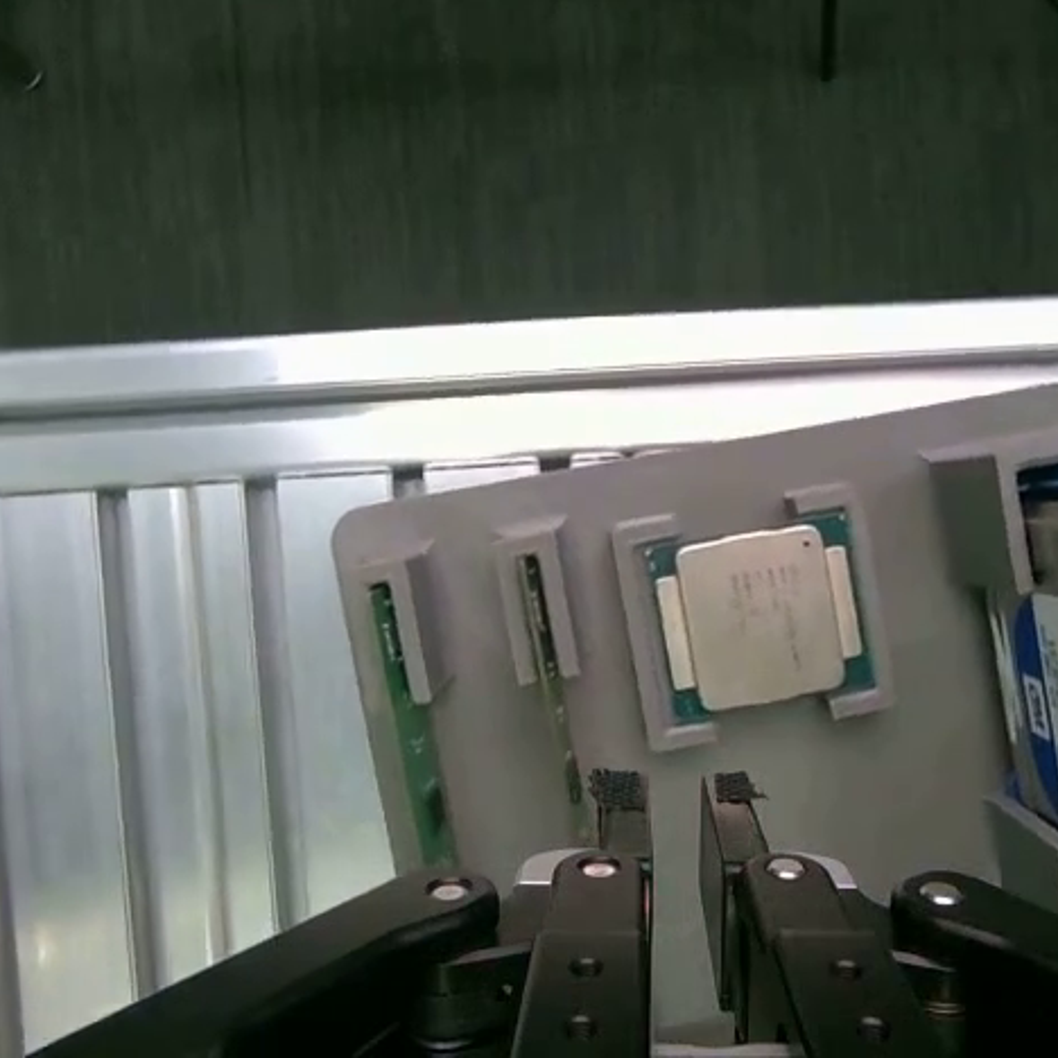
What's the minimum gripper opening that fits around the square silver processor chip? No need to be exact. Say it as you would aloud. four centimetres
